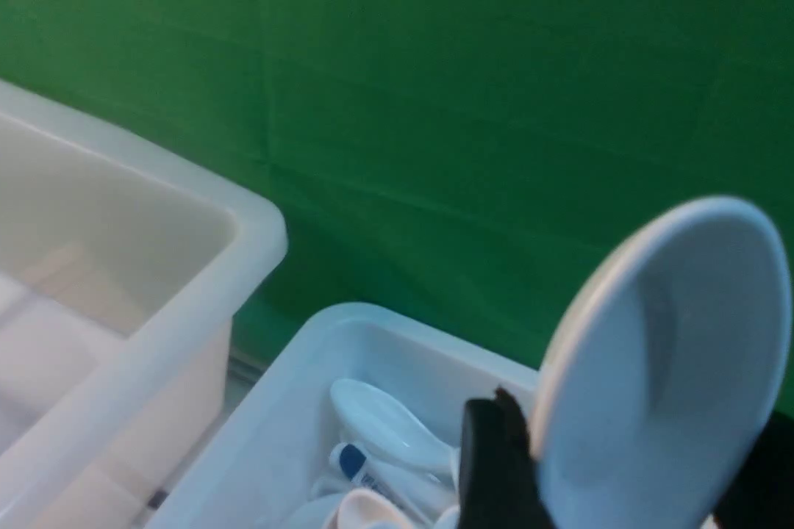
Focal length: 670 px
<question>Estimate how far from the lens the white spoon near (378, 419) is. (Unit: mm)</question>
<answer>338 millimetres</answer>
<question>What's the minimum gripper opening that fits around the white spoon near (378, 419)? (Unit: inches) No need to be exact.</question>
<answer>1 inch</answer>
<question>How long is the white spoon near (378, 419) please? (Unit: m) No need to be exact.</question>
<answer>0.07 metres</answer>
